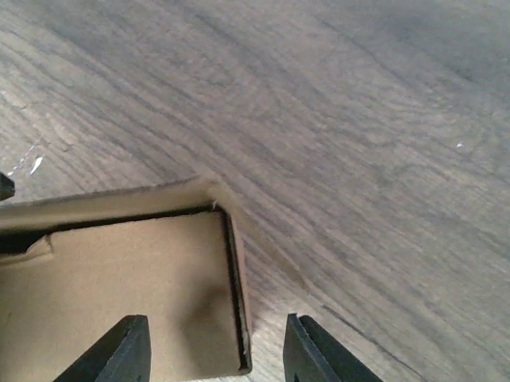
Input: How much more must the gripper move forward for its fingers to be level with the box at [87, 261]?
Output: 0.027 m
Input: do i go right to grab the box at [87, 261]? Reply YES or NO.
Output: NO
